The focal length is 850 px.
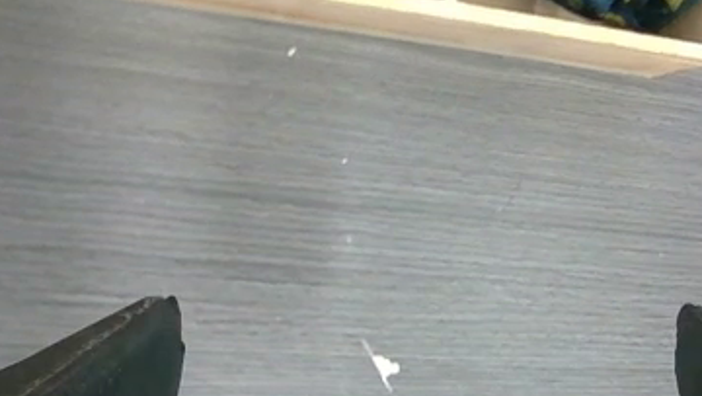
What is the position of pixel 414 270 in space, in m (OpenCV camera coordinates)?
(0.026, 0.029, 0.335)

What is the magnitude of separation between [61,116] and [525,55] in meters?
0.18

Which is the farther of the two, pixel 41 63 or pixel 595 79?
pixel 595 79

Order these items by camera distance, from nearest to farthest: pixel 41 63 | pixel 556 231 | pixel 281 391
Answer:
pixel 41 63 < pixel 281 391 < pixel 556 231

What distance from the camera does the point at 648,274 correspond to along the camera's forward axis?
360 mm

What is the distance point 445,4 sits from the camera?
0.28m

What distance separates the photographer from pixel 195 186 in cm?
31.5

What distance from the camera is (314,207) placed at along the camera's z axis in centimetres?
32.5

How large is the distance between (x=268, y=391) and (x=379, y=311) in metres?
0.05

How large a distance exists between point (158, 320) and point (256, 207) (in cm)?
18.0

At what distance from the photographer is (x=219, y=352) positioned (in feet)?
1.04

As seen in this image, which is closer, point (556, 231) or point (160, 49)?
point (160, 49)

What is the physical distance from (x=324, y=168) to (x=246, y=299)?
0.187 ft

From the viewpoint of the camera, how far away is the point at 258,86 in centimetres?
31.9

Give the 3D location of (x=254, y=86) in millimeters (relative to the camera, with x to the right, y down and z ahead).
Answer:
(-35, -41, 318)

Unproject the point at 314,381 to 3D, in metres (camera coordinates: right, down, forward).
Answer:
(-0.013, 0.071, 0.327)

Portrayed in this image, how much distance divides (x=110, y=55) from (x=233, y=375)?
12.4 cm

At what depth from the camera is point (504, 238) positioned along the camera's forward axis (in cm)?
34.3

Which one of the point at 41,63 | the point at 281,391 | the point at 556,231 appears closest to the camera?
the point at 41,63

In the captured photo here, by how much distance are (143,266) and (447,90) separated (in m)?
0.13

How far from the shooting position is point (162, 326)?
0.465 ft

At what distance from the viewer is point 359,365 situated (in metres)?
0.33

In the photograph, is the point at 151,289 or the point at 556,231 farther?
the point at 556,231
